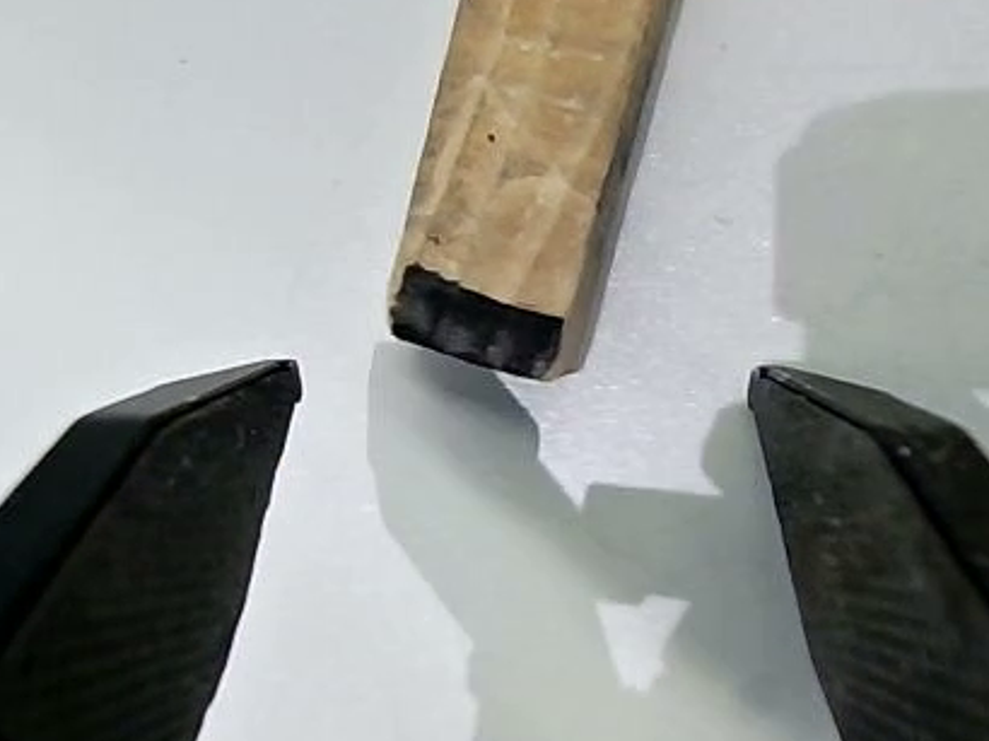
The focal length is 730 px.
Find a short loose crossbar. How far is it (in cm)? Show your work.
Pixel: (553, 44)
Edges: (457, 9), (662, 63)
Size in the image = sqrt((662 - 457)**2 + (63 - 9)**2) = 212 px
Real size ~ 3.0 cm
Distance = focal length * real size / size in the image = 730 * 3.0 / 212 = 10.3 cm
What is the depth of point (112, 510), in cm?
6.3
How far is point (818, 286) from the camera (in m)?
0.105
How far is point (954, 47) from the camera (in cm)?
10.0
